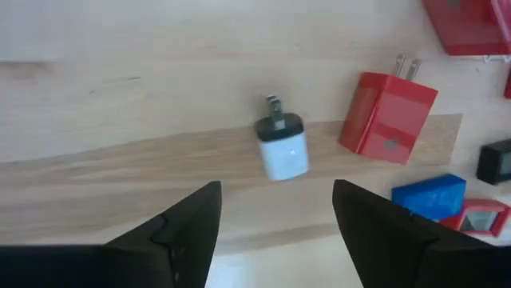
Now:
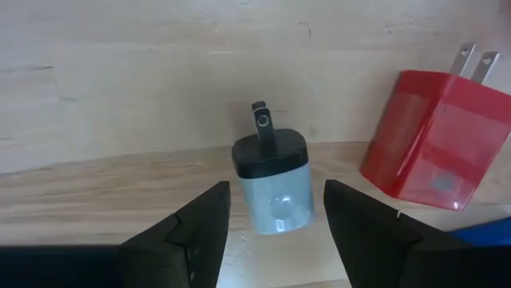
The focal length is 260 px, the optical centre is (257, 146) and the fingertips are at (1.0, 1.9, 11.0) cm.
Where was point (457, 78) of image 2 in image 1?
[391, 77]
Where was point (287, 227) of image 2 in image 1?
[290, 175]
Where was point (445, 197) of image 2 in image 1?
[392, 155]
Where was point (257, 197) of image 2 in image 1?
[270, 155]
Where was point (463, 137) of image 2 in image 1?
[400, 115]
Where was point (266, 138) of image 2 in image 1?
[277, 118]
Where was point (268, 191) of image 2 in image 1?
[278, 150]
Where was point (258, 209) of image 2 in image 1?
[270, 163]
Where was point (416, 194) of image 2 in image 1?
[374, 154]
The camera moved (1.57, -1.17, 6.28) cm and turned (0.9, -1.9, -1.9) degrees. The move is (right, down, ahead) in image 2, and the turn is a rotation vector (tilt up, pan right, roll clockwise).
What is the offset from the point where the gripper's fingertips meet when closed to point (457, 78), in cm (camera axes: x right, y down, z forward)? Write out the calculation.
Same point in image 1: (391, 77)
Lens distortion: small
With the camera's turn undone = (391, 77) rotated by (-0.9, 1.9, 1.9) degrees = (404, 85)
Parallax in x = 404 - 457 = -53 px
Pixels from centre = 404 - 257 = 147 px
Depth = (focal length × move right - pixels from centre × move ahead) / parallax = (260 × 1.57 - 147 × 6.28) / (-53) = (408.2 - 923.16) / (-53) = -514.96 / (-53) = 9.7 cm
Right of the camera = (x - centre x) × depth / focal length = (457 - 257) × 9.7 / 260 = 7.5 cm
Down from the camera = (y - centre y) × depth / focal length = (78 - 146) × 9.7 / 260 = -2.5 cm
From the fingertips = (right, down, depth) - fingertips = (7.5, -2.5, 9.7) - (1.0, 1.9, 11.0) = (6.5, -4.4, -1.3) cm
Between the fingers? no
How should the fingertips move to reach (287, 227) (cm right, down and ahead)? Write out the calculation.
Same point in image 1: (290, 175)
Lens distortion: small
With the camera's turn undone = (290, 175) rotated by (-0.9, 1.9, 1.9) degrees = (298, 181)
Parallax in y = 181 - 227 = -46 px
Pixels from centre = 181 - 146 = 35 px
Depth = (focal length × move down - pixels from centre × move ahead) / parallax = (260 × (-1.17) - 35 × 6.28) / (-46) = (-304.2 - 219.8) / (-46) = -524 / (-46) = 11.4 cm
Right of the camera = (x - centre x) × depth / focal length = (287 - 257) × 11.4 / 260 = 1.3 cm
Down from the camera = (y - centre y) × depth / focal length = (227 - 146) × 11.4 / 260 = 3.6 cm
From the fingertips = (right, down, depth) - fingertips = (1.3, 3.6, 11.4) - (1.0, 1.9, 11.0) = (0.3, 1.7, 0.4) cm
Between the fingers? maybe
